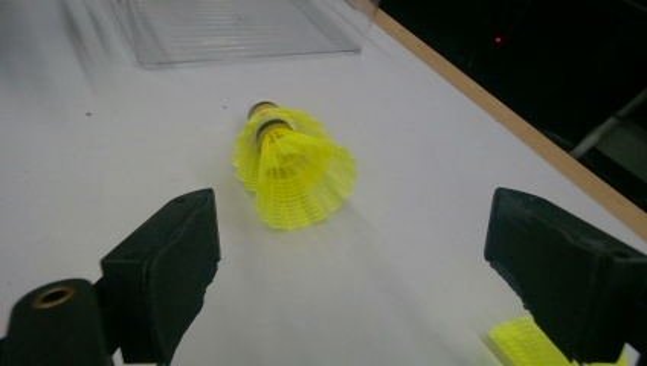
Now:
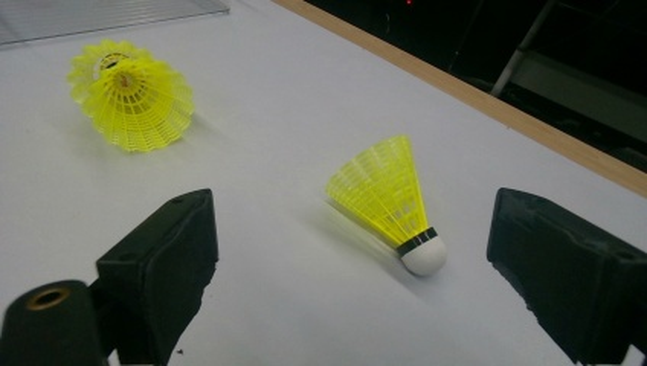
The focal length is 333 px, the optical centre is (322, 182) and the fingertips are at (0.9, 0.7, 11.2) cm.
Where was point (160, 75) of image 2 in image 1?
[324, 150]
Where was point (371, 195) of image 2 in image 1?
out of view
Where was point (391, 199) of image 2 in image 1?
out of view
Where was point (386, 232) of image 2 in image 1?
out of view
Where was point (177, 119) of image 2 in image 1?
[326, 197]
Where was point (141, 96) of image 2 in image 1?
[290, 159]
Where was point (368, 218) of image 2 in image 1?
out of view
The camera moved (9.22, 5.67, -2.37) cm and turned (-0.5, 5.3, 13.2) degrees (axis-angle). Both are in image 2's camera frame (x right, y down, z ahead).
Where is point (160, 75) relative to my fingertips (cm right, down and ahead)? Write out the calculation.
In image 1: (324, 150)
Lens distortion: small
Without the rotation = (324, 150) rotated by (0.5, -5.3, -13.2) degrees = (286, 151)
Disparity in x = 286 − 160 = 126 px
Pixels from centre = 286 − 322 = -36 px
Depth = (focal length × move right − pixels from centre × move ahead) / disparity = (333 × 9.22 − (-36) × (-2.37)) / 126 = (3070.26 − 85.32) / 126 = 2984.94 / 126 = 23.7 cm
Right of the camera = (x − centre x) × depth / focal length = (160 − 322) × 23.7 / 333 = -11.5 cm
Down from the camera = (y − centre y) × depth / focal length = (75 − 182) × 23.7 / 333 = -7.6 cm
Offset = (right, down, depth) − fingertips = (-11.5, -7.6, 23.7) − (0.9, 0.7, 11.2) = (-12.4, -8.3, 12.5) cm
Would closing now pinch that exact spot? no
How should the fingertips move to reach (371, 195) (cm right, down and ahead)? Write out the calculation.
In image 1: out of view, so can't triangulate
Estimated depth ≈ 19.6 cm
Right of the camera = (x − centre x) × depth / focal length = (371 − 322) × 19.6 / 333 = 2.9 cm
Down from the camera = (y − centre y) × depth / focal length = (195 − 182) × 19.6 / 333 = 0.8 cm
Offset = (right, down, depth) − fingertips = (2.9, 0.8, 19.6) − (0.9, 0.7, 11.2) = (2.0, 0.1, 8.4) cm
Would closing now pinch that exact spot? no
